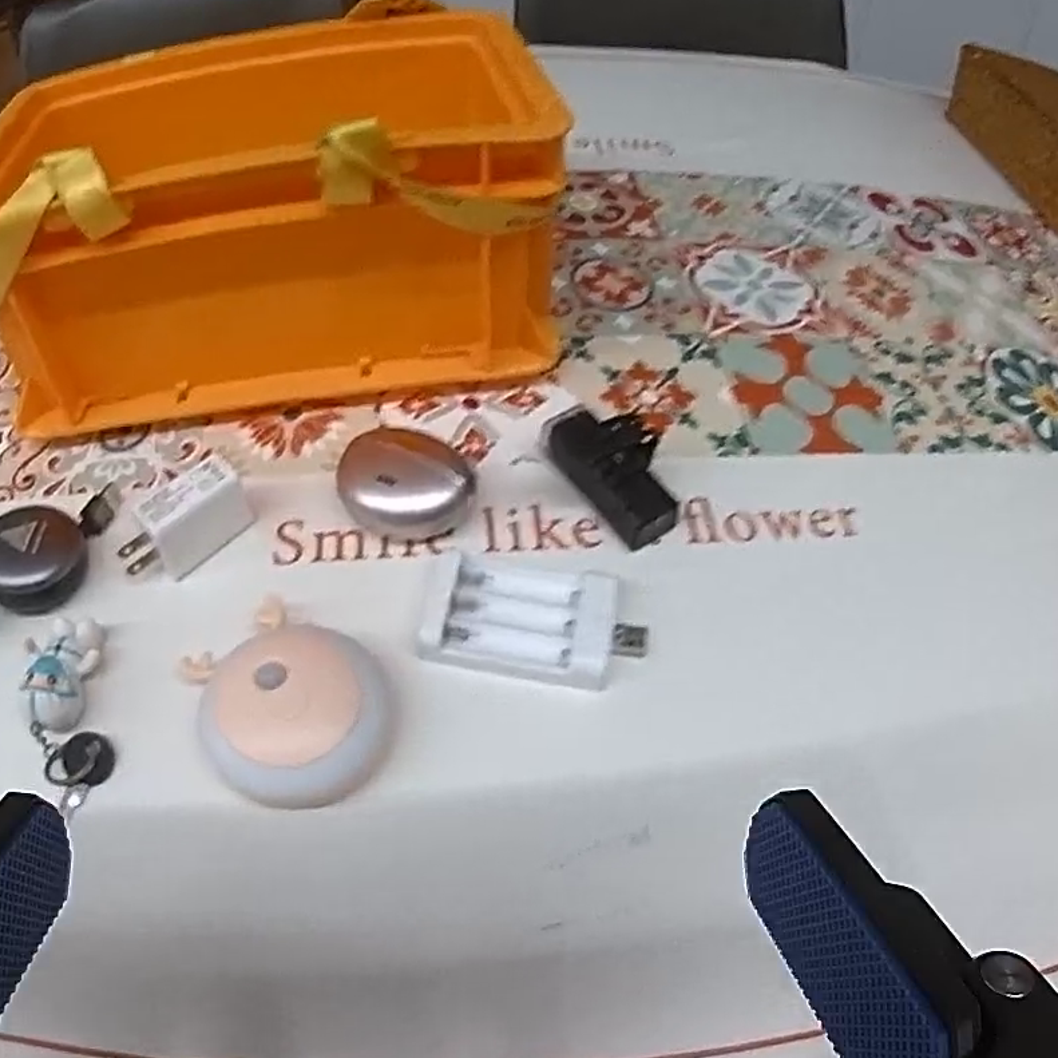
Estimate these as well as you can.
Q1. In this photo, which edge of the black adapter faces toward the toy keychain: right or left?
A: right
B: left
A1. B

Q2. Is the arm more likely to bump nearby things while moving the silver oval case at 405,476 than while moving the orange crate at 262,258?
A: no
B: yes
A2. A

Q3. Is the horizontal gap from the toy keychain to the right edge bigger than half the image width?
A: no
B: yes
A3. B

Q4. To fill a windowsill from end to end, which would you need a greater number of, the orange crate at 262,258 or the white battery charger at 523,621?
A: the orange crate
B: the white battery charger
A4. B

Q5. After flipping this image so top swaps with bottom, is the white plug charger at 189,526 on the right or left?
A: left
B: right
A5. A

